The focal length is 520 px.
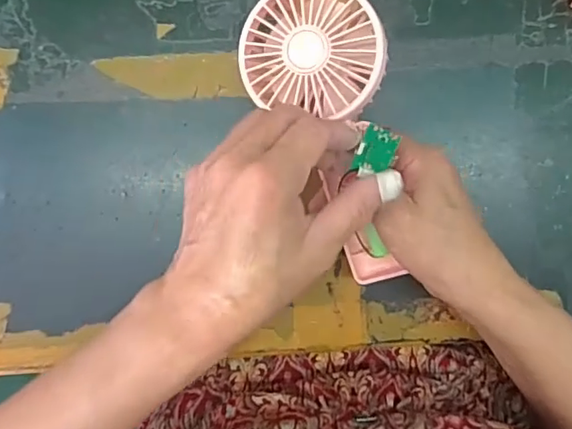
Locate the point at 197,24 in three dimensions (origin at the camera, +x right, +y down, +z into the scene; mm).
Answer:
(-59, -128, 344)

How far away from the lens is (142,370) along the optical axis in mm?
255

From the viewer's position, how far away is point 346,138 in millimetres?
275

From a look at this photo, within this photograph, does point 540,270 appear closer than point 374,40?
No

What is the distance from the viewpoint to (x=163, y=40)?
346 mm

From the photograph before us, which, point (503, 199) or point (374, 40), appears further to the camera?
point (503, 199)

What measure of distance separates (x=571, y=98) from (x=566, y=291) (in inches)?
5.14

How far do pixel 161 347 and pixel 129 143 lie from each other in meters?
0.154

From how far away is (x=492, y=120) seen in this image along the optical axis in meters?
0.339

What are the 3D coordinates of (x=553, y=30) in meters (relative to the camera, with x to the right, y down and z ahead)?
(0.186, -0.127, 0.331)

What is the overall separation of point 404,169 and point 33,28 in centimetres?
26.0

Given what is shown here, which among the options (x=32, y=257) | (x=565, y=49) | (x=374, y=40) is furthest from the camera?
(x=32, y=257)

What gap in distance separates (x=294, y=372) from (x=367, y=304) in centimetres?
6.6

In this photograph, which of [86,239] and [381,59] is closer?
[381,59]

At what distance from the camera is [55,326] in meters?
0.369

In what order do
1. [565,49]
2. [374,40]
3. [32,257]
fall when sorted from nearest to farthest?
[374,40]
[565,49]
[32,257]

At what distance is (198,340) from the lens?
246 millimetres

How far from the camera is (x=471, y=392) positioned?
1.185 feet

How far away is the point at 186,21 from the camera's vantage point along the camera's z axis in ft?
1.130

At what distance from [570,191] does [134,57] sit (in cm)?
30.7

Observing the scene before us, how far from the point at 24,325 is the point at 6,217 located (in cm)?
7.0

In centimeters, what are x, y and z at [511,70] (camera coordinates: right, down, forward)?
(15.5, -9.9, 33.4)

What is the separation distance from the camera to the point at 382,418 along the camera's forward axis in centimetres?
29.1
